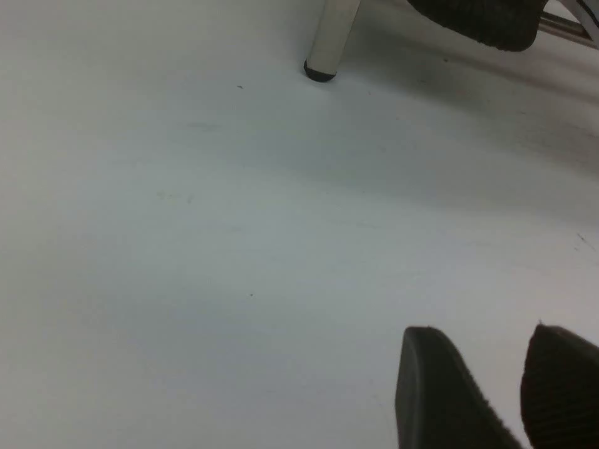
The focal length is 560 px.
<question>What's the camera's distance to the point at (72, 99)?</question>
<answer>30 cm</answer>
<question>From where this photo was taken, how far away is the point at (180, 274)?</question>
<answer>25 cm</answer>
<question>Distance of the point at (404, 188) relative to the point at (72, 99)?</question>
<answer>19 cm</answer>
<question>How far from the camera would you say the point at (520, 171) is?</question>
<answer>38 cm</answer>
